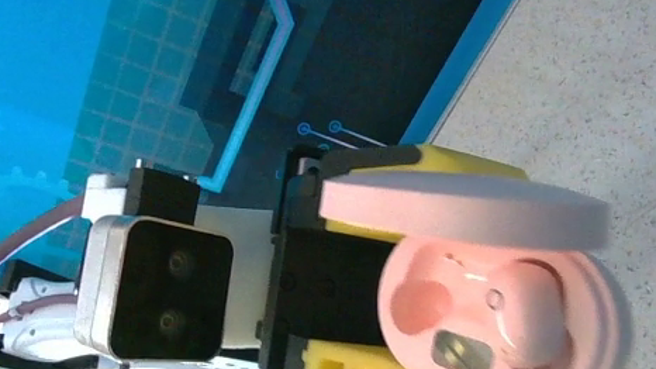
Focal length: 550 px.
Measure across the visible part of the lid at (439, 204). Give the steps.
Actual size: about 5.5 cm
Edge pixels: (323, 191), (607, 225)
Size in pixels = sqrt((607 - 323)^2 + (225 - 191)^2) = 286 px
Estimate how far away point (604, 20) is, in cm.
48.8
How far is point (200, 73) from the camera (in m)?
0.684
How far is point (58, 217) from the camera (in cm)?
21.5
